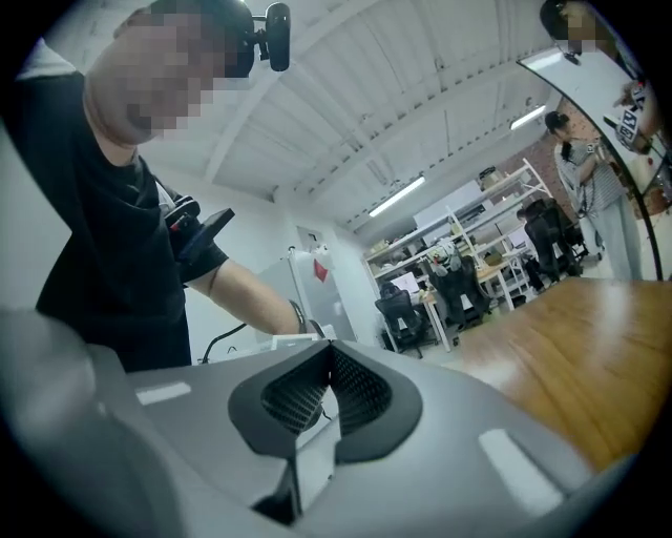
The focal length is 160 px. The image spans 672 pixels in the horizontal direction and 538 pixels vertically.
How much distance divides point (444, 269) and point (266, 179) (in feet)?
7.351

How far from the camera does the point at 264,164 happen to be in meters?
1.551

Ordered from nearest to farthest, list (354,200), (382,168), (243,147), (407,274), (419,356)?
(243,147) < (419,356) < (382,168) < (407,274) < (354,200)

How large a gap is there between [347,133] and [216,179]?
5.152 feet

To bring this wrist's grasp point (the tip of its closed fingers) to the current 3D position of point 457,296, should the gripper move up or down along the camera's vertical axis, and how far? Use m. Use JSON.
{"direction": "down", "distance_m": 0.256}

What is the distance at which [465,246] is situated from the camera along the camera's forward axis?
83.78 inches

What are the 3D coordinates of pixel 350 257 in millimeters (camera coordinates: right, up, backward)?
(283, 157, -2881)

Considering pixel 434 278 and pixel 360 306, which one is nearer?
pixel 434 278

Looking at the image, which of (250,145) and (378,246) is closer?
(250,145)

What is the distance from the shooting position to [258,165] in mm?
1536

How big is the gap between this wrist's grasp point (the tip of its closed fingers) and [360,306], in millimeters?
2384

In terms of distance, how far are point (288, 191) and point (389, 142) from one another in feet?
4.687

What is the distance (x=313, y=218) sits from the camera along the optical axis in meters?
2.108

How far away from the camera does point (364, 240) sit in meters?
3.616

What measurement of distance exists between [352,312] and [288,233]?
1.329 meters

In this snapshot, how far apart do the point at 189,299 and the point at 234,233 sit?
73.1 cm

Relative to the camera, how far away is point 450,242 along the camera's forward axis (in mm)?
1349

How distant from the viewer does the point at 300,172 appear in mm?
1868

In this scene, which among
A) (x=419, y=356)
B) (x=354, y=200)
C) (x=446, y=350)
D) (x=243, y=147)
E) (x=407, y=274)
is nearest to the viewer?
(x=243, y=147)

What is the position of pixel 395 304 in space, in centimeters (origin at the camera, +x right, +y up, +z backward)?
(78.0, -48.5, -194.1)

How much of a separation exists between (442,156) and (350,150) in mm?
1901

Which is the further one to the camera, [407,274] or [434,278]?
[407,274]

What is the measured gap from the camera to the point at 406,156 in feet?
6.880

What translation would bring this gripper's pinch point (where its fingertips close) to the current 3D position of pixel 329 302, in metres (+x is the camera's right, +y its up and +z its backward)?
(-0.030, -0.184, -0.934)

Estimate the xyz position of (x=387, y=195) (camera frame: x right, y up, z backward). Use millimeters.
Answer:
(1099, 1457, -3031)

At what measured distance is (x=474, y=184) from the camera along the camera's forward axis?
2.700m

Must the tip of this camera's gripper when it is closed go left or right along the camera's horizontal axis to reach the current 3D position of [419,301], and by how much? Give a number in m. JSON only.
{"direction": "right", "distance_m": 1.172}
